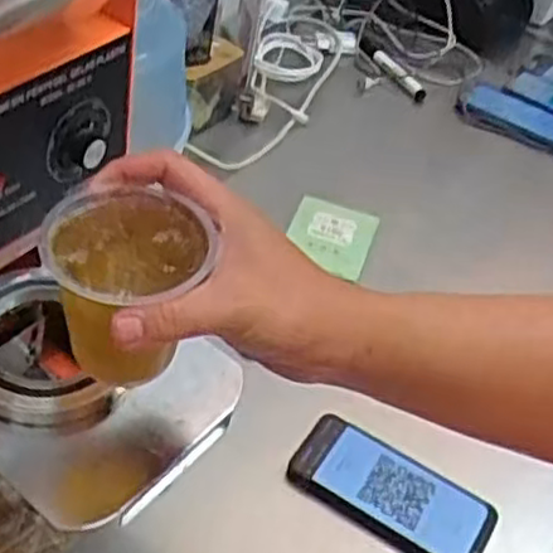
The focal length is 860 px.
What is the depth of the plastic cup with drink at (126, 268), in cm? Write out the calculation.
Edges: (128, 184), (128, 387)
Actual size ≈ 11.2 cm
Size in the image = 387 − 184 = 203 px
Distance from the camera = focal length × actual size / size in the image = 860 × 11.2 / 203 = 47.4 cm
